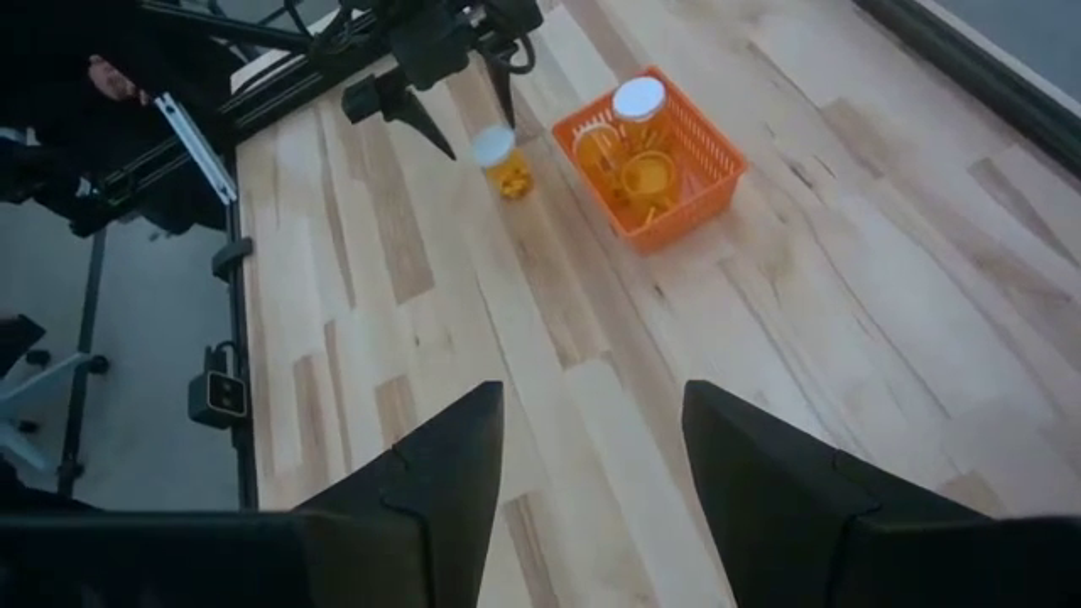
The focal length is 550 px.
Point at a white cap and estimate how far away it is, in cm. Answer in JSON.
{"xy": [639, 93], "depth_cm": 47.3}
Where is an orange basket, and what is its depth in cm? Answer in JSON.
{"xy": [706, 157], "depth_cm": 47.7}
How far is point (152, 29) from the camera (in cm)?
65.1
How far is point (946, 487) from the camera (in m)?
0.340
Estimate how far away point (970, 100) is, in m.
0.443
